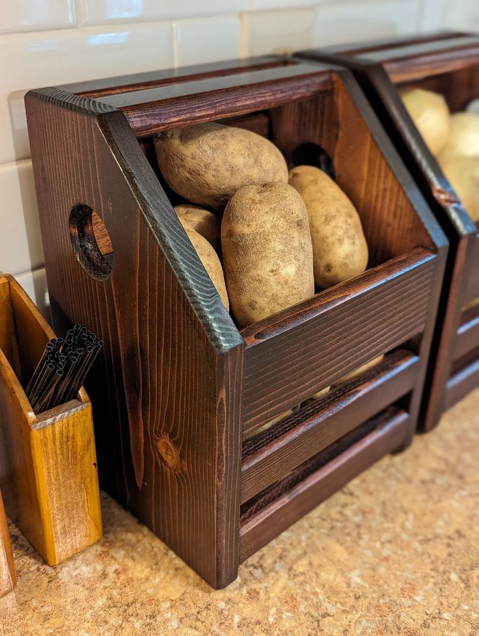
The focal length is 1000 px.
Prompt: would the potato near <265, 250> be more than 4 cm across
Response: yes

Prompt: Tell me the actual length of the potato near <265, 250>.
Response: 10.2 cm

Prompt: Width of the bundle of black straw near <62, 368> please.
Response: 3.6 cm

